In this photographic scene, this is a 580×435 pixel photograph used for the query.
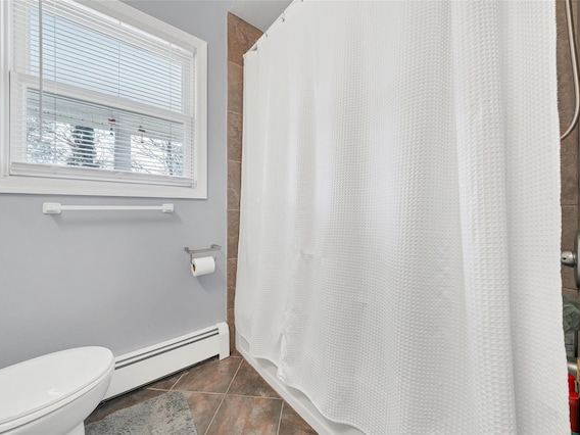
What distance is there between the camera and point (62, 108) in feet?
3.77

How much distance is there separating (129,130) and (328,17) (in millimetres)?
1132

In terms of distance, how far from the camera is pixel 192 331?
1.51m

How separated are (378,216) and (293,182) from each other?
1.52 ft

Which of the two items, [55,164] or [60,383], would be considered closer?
[60,383]

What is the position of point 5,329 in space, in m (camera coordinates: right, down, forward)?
(-1.17, 0.46, 1.03)

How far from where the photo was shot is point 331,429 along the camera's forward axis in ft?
3.28

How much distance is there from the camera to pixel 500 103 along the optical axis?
542 millimetres

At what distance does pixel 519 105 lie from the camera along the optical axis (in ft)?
1.78

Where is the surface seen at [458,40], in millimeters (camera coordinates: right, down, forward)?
(425, -443, 596)

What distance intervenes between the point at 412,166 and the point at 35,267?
156 cm

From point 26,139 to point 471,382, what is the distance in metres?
1.84

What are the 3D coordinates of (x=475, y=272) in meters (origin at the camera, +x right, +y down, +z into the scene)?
(0.43, 0.13, 0.55)

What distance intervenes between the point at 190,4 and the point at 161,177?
105 cm

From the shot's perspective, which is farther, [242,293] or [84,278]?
[242,293]

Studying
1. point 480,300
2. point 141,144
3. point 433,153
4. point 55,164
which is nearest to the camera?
point 480,300

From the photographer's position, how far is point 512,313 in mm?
545

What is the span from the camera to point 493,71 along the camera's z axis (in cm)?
55

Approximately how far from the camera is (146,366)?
4.33 feet

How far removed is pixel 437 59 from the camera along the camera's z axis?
67 cm

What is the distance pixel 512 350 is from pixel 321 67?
1131 mm

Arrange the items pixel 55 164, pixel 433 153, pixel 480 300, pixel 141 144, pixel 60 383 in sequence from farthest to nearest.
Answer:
pixel 141 144
pixel 55 164
pixel 60 383
pixel 433 153
pixel 480 300

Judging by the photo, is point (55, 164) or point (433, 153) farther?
point (55, 164)
